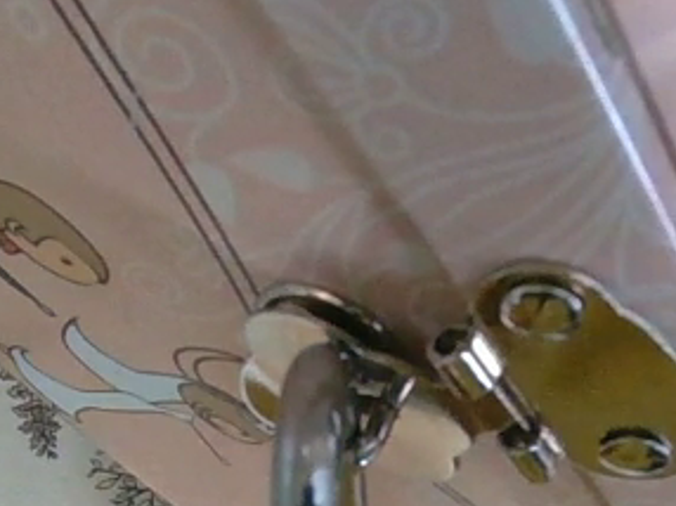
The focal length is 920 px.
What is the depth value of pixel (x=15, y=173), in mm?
80
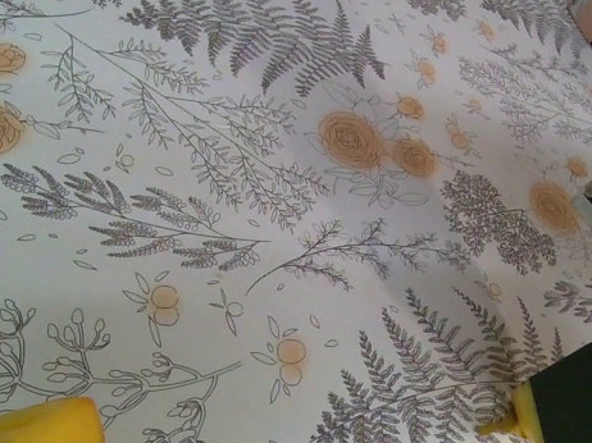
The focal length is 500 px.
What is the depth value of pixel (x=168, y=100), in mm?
258
